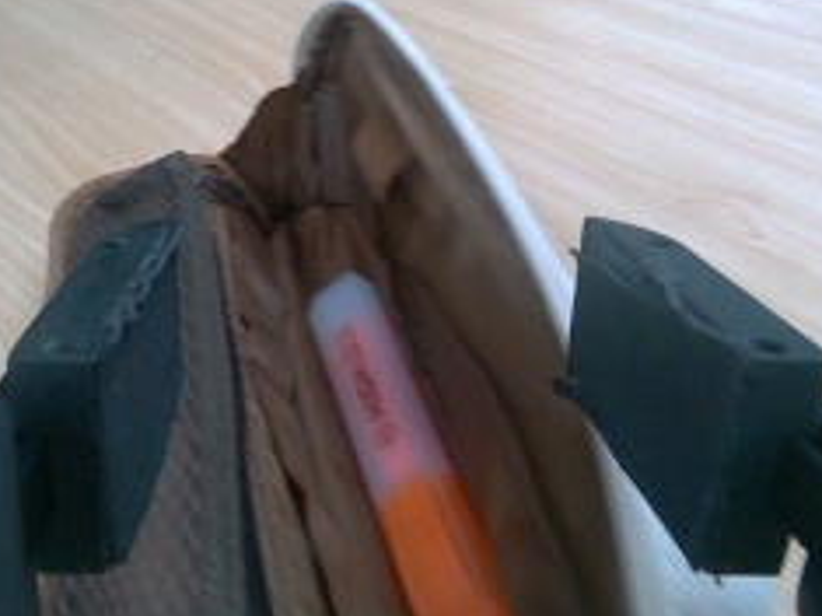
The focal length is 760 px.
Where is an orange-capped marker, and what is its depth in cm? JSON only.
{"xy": [397, 456], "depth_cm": 20.4}
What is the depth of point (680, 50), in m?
0.387
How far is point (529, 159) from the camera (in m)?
0.331
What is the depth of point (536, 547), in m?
0.171
